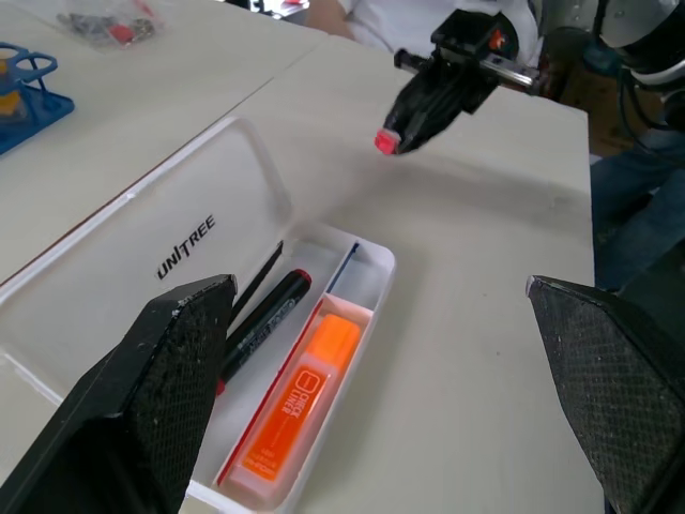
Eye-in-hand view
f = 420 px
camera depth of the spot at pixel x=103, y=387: 60 mm
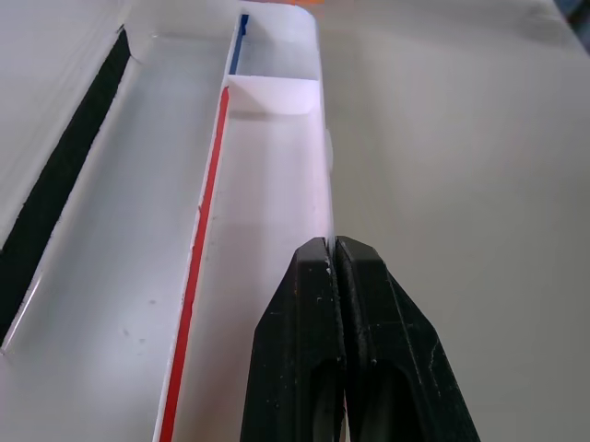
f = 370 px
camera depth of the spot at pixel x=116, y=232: 128 mm
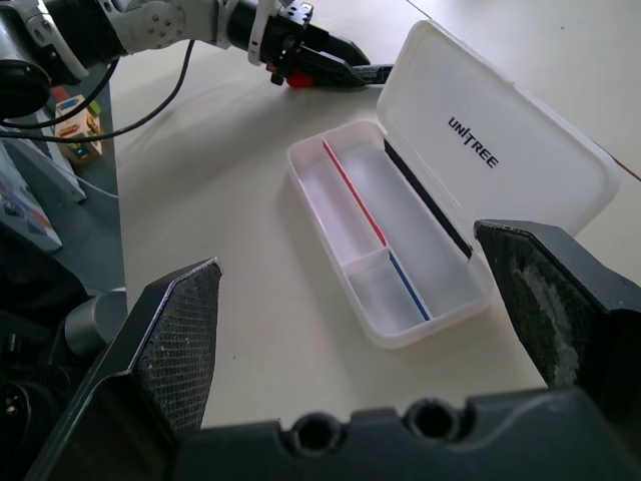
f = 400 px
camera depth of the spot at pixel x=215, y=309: 102 mm
